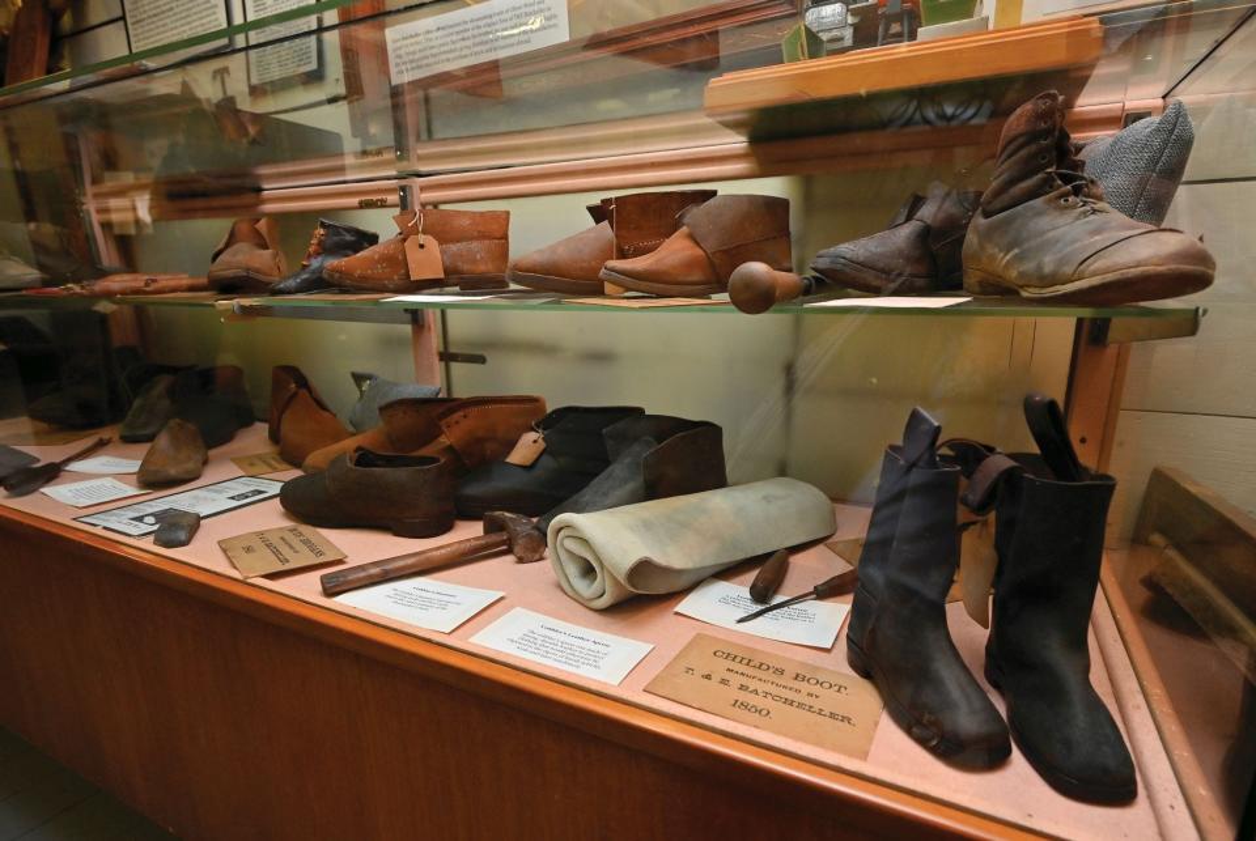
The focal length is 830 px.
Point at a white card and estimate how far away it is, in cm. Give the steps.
Pixel: (564, 645)
Edge pixels: (475, 635), (640, 661)
Apparent size = √((640 - 475)² + (661 - 635)²) = 167 px
Real size ≈ 12.2 cm
Depth = focal length · real size / apparent size = 830 · 12.2 / 167 = 60.6 cm
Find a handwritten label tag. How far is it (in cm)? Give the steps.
Pixel: (773, 695)
Edge pixels: (666, 666), (878, 721)
Apparent size = √((878 - 666)² + (721 - 666)²) = 219 px
Real size ≈ 14.2 cm
Depth = focal length · real size / apparent size = 830 · 14.2 / 219 = 53.8 cm
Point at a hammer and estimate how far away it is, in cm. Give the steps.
Pixel: (448, 553)
Edge pixels: (322, 582), (539, 532)
Apparent size = √((539 - 322)² + (582 - 532)²) = 223 px
Real size ≈ 20.4 cm
Depth = focal length · real size / apparent size = 830 · 20.4 / 223 = 75.9 cm
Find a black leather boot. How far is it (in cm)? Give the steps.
Pixel: (1055, 619)
Edge pixels: (1031, 395), (1070, 795)
Apparent size = √((1070 - 1031)² + (795 - 395)²) = 402 px
Real size ≈ 24.1 cm
Depth = focal length · real size / apparent size = 830 · 24.1 / 402 = 49.8 cm
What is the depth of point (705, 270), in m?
0.73
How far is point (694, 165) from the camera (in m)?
0.92
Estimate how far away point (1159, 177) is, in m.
0.57
